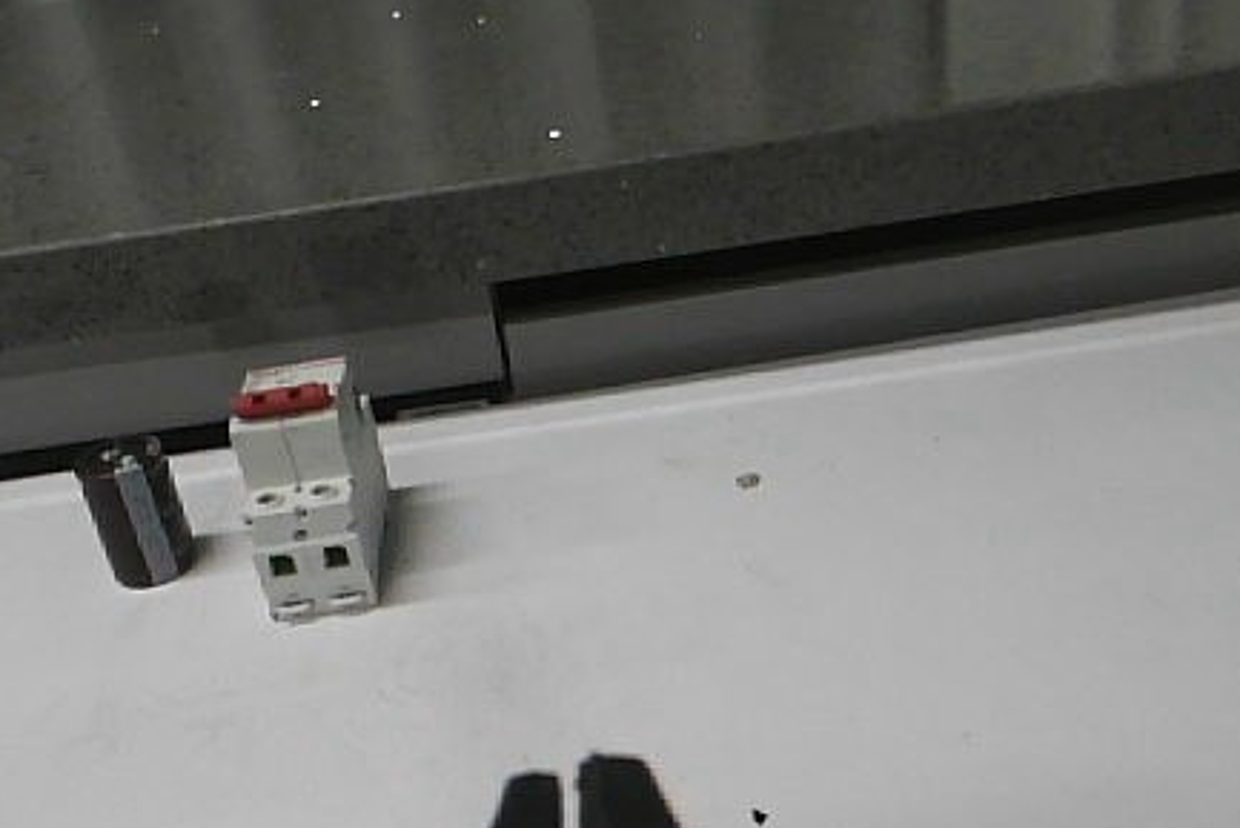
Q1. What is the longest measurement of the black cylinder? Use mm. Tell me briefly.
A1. The actual length of the black cylinder is close to 52 millimeters.

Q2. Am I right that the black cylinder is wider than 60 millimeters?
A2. No.

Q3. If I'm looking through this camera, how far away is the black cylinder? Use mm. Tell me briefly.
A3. The distance from the camera to the black cylinder is 481 millimeters.

